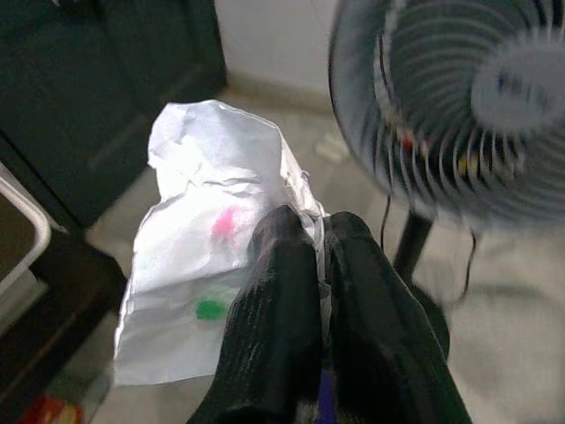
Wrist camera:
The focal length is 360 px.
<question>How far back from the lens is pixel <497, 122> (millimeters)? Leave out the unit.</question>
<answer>250</answer>
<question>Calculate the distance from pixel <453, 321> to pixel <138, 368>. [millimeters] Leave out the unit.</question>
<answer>870</answer>
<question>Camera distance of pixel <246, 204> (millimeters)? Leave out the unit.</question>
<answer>109</answer>
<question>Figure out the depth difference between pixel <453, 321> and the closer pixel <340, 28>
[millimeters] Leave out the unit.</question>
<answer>570</answer>
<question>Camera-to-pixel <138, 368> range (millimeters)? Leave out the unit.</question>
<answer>97</answer>
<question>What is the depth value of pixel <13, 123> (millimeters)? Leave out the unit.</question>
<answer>804</answer>
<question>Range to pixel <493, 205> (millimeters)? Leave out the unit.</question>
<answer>294</answer>
